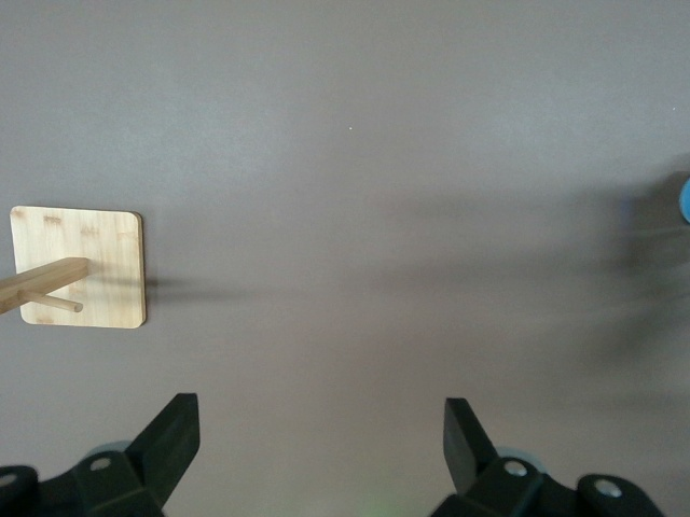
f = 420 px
[request] From the camera, how far is pixel column 461, row 337? [cm]
[reply] 60.9 cm.
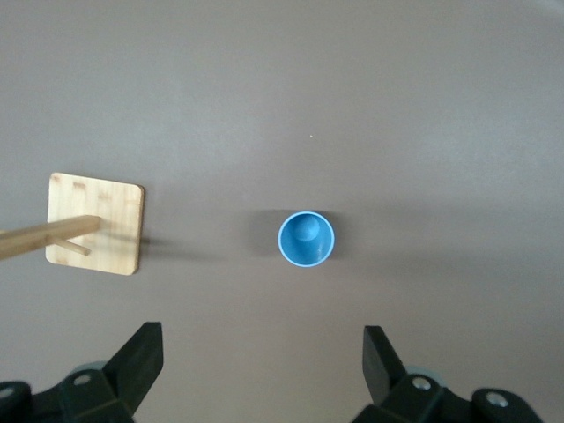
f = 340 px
[request] From the camera, how far is the cup located at column 305, row 238? [cm]
[reply] 58.4 cm.
